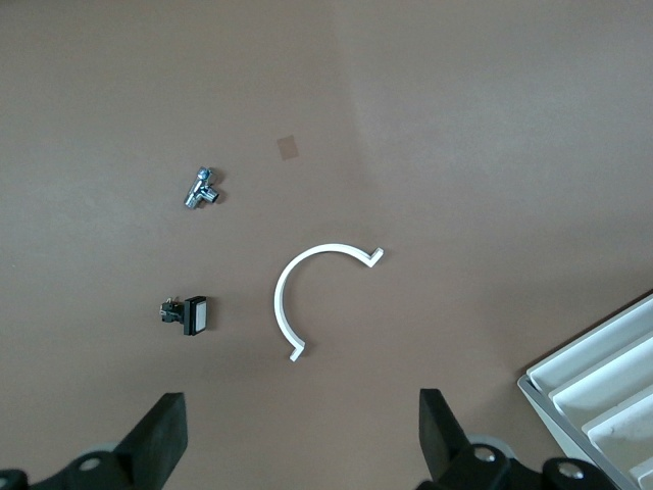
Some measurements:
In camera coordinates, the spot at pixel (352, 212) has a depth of 0.550m.
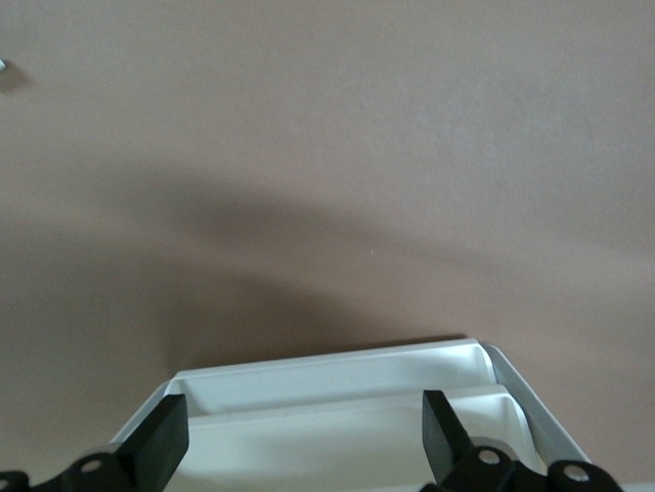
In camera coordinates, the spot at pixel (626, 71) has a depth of 0.276m.
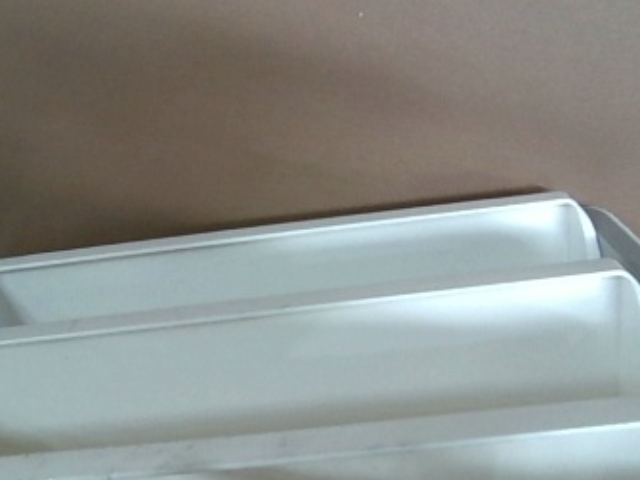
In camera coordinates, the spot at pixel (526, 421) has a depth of 0.176m.
